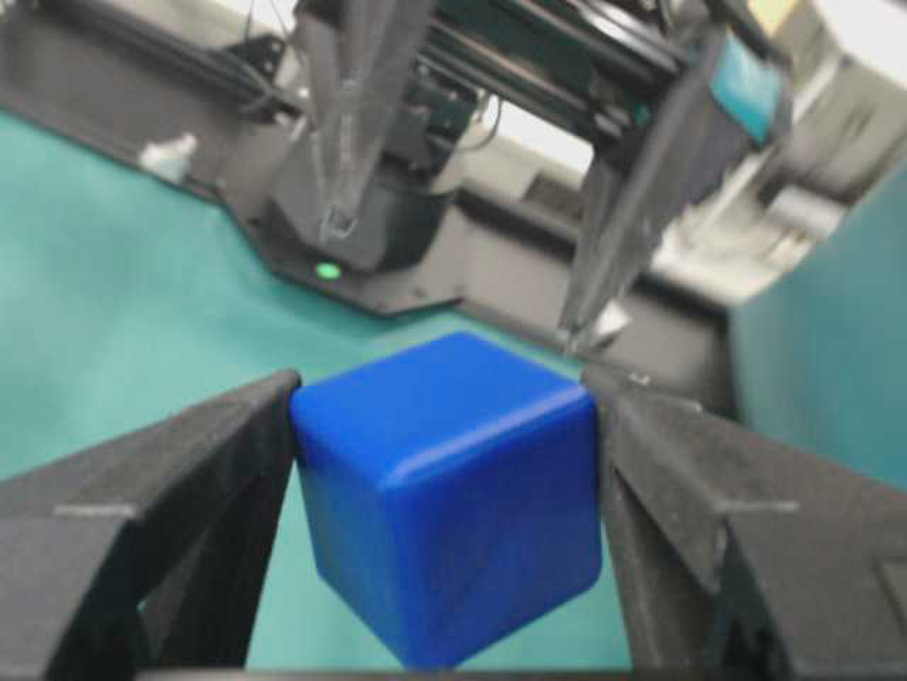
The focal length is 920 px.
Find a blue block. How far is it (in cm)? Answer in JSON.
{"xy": [451, 490], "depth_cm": 13.4}
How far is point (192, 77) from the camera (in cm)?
70.2
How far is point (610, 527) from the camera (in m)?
0.13
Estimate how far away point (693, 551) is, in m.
0.10
